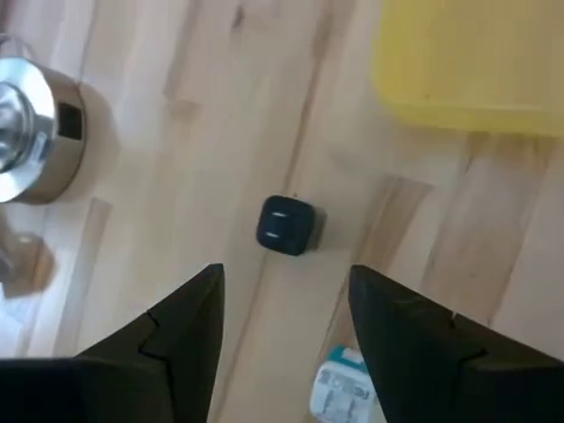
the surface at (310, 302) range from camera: 256 mm
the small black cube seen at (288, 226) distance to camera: 220 mm
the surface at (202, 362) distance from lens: 77 mm
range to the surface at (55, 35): 333 mm
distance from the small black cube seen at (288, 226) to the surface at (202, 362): 146 mm
